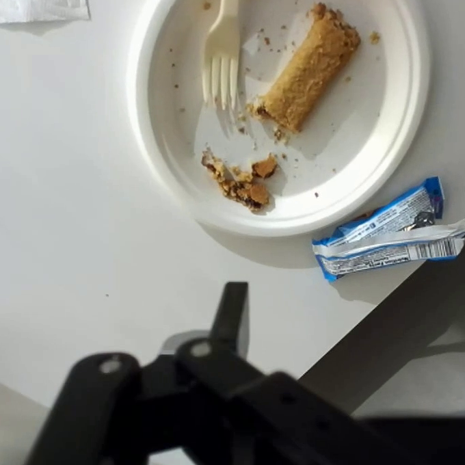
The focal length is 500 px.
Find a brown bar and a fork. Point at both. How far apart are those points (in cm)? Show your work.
Brown bar: pixel (321, 57), depth: about 34.6 cm
Fork: pixel (224, 35), depth: about 32.4 cm
Difference in the image plane: about 6.4 cm
Depth difference = 34.6 - 32.4 = 2.2 cm
Distance = sqrt(difference in the image plane^2 + depth difference^2) = sqrt(6.4^2 + 2.2^2) = 6.8 cm
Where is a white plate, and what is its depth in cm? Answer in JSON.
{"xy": [346, 152], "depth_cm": 40.6}
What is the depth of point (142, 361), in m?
0.443
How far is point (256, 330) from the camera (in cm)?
47.0
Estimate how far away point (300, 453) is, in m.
0.080
